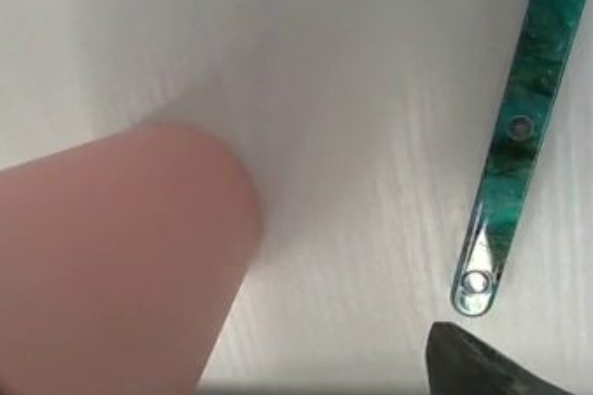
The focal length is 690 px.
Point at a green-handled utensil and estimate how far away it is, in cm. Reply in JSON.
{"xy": [532, 81], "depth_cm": 16.4}
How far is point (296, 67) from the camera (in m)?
0.190
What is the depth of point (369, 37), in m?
0.180
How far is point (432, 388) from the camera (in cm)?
15.1
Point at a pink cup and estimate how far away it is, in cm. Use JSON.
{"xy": [69, 273], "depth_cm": 12.3}
